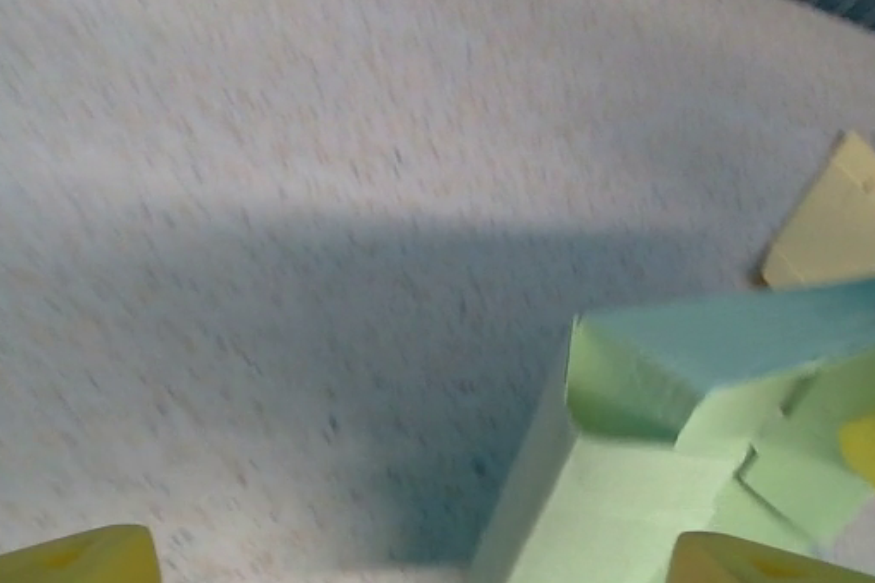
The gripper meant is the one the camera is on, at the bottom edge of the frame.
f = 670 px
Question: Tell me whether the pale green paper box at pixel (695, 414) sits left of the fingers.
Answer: No.

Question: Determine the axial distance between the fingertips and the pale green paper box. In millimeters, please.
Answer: 52 millimetres.

